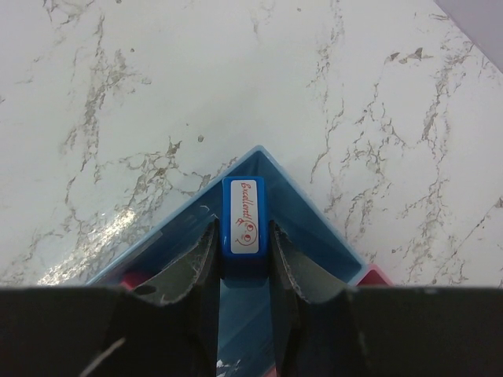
Before I do anything, I need to know how wide the blue eraser is.
approx. 0.7 inches
What's the as-the-crow-flies distance from the light blue tray at (245, 331) to the blue eraser at (244, 219)?
approx. 4.0 inches
From the camera, how far is the light blue tray?
approx. 7.5 inches
